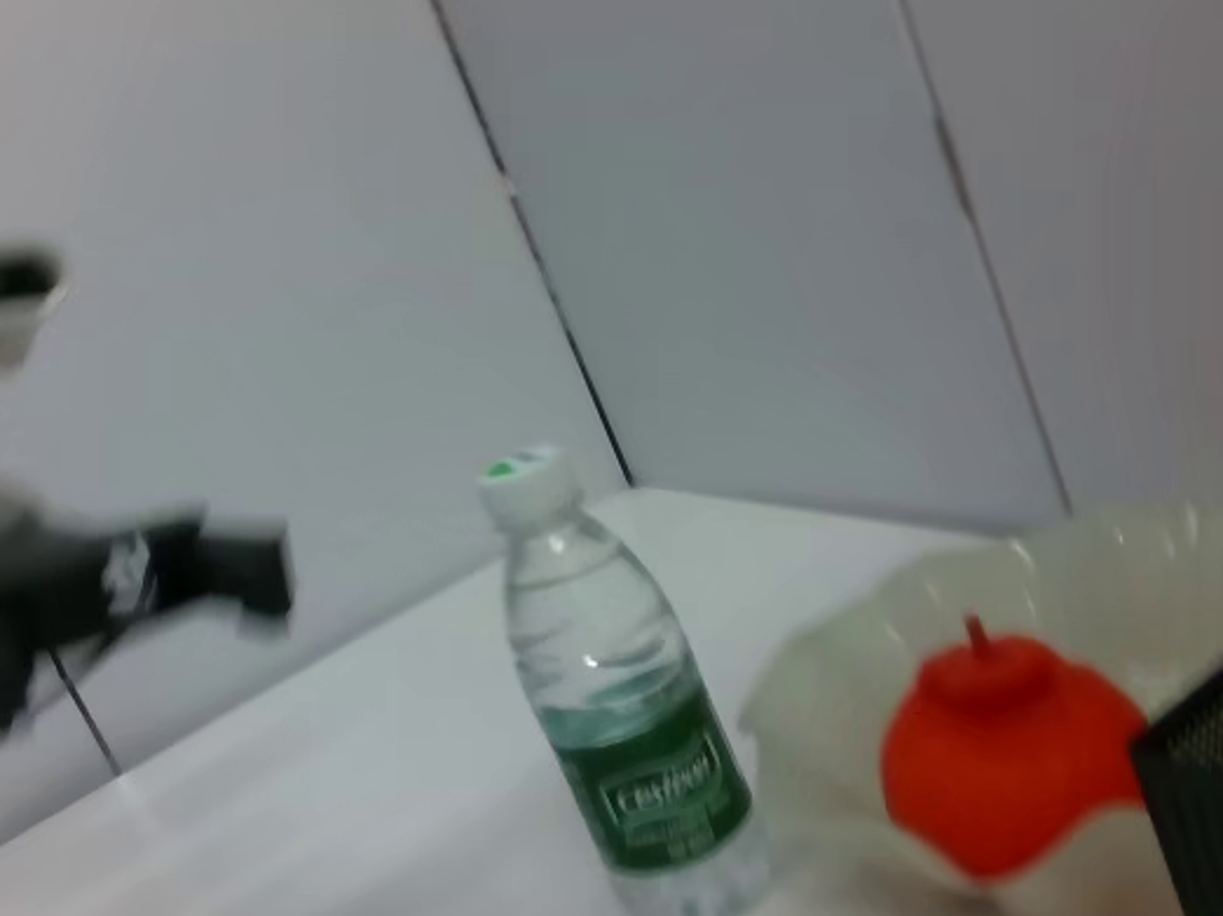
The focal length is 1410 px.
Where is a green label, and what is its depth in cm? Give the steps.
Pixel: (661, 788)
Endpoints: (585, 823), (731, 757)
Apparent size = sqrt((731 - 585)**2 + (823 - 757)**2) = 160 px
Real size ~ 5.7 cm
Depth = focal length * real size / apparent size = 1410 * 5.7 / 160 = 50.2 cm
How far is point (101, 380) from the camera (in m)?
0.881
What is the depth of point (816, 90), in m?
0.667
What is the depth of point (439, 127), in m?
0.942
